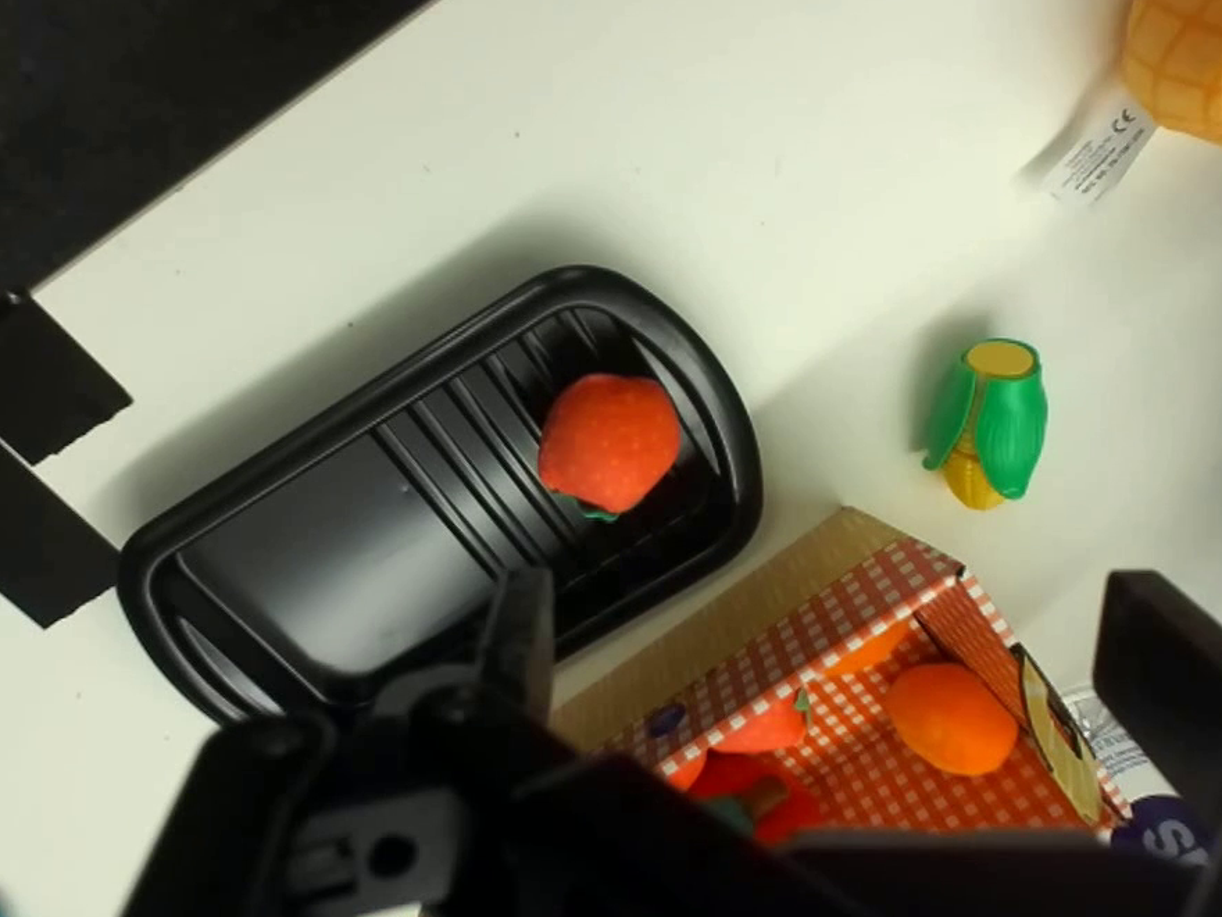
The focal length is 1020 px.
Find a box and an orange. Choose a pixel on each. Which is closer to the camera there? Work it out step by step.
Box: at (842, 605), depth ≈ 39.6 cm
Orange: at (954, 717), depth ≈ 46.8 cm
Comparison: 39.6 < 46.8
Answer: box
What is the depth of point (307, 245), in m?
0.371
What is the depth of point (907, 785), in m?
0.496
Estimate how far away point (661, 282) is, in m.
0.401
